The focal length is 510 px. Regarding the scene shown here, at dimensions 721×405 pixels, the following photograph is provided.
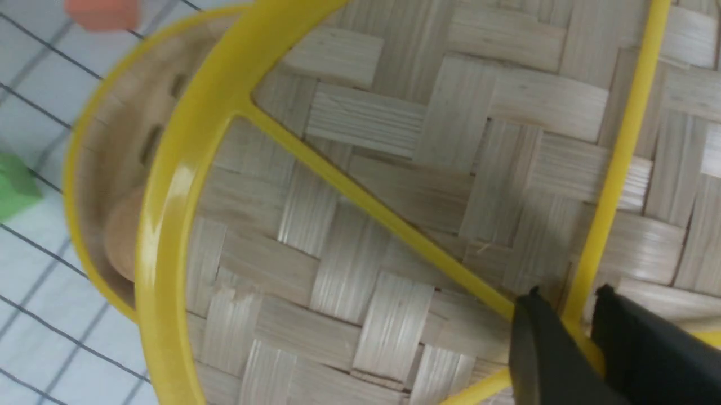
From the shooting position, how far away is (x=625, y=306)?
107 mm

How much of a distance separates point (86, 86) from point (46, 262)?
0.417 ft

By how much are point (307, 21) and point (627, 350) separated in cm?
11.0

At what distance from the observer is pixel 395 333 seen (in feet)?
0.46

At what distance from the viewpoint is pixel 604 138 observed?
0.13m

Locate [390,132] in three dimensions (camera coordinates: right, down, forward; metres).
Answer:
(0.008, -0.020, 0.137)

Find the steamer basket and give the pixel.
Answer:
(90,145)

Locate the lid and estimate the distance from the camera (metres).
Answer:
(422, 197), 0.136 metres

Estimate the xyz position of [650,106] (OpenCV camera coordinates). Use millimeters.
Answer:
(73, -25, 130)

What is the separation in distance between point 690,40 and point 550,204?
55mm

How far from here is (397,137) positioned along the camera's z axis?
0.14 metres

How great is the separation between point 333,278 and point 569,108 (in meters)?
0.08

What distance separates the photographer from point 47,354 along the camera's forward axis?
0.35 m

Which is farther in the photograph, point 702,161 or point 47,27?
point 47,27

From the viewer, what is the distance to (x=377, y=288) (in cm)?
14.0

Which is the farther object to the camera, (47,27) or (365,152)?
(47,27)

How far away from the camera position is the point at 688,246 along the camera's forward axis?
0.13 m

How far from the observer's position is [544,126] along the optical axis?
130mm
